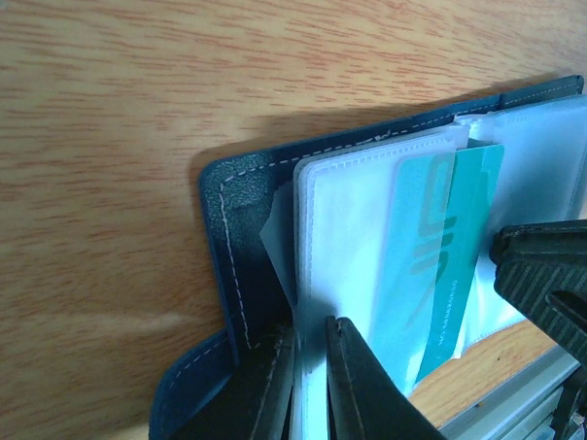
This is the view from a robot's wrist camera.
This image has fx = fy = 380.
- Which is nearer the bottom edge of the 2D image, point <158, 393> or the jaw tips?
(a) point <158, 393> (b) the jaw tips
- a
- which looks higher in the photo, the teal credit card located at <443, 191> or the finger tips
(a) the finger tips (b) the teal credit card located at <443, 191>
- b
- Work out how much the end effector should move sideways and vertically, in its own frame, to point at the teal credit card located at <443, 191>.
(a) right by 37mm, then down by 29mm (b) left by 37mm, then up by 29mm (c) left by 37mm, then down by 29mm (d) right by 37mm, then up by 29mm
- d
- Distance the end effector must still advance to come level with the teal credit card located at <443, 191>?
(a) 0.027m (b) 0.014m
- a
